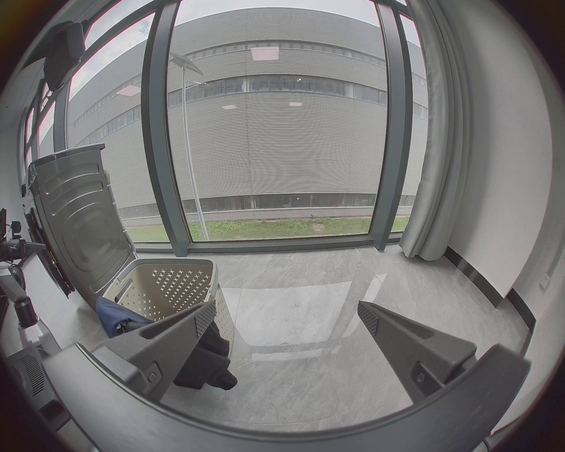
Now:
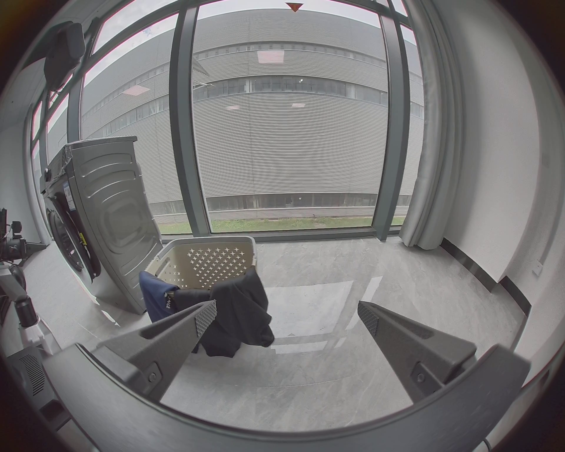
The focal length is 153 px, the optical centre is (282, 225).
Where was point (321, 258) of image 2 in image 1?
[310, 273]
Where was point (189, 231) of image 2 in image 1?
[167, 240]
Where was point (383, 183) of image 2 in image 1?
[382, 186]
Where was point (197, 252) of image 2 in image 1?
[160, 272]
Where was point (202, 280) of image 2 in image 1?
[171, 301]
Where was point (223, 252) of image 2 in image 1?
[187, 274]
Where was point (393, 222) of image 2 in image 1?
[393, 228]
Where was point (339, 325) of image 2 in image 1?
[322, 358]
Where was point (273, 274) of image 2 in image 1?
[253, 292]
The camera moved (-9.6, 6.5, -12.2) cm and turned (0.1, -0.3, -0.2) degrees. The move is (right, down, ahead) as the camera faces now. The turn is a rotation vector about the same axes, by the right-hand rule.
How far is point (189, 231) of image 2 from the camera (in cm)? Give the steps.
Same point in image 1: (167, 240)
Lens distortion: too large to triangulate
Depth by eye ≈ 118.7 cm
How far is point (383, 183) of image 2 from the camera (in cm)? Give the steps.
Same point in image 1: (382, 186)
Lens distortion: too large to triangulate
Depth by eye ≈ 107.4 cm
